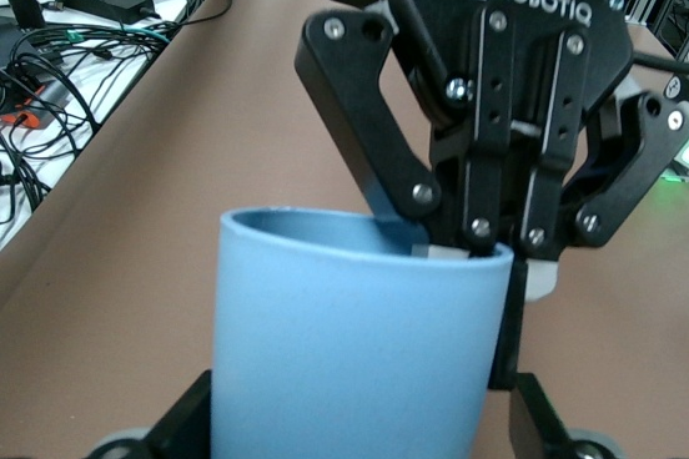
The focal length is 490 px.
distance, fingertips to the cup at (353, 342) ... 5.8 centimetres
